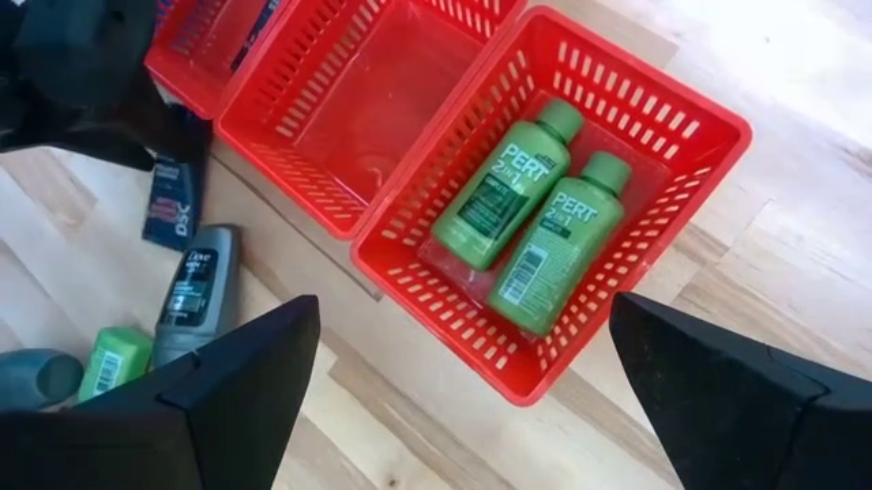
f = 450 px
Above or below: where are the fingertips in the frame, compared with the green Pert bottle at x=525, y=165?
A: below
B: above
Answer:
A: below
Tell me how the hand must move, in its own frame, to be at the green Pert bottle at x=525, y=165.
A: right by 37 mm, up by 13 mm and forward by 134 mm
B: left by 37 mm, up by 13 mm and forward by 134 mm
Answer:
A: right by 37 mm, up by 13 mm and forward by 134 mm
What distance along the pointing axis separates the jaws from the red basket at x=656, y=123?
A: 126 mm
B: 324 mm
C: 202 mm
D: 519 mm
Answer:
A: 126 mm
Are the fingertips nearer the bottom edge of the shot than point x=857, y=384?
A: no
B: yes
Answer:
A: no
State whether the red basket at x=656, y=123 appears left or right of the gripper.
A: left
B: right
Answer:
B: right
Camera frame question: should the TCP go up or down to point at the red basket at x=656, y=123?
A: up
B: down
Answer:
A: up
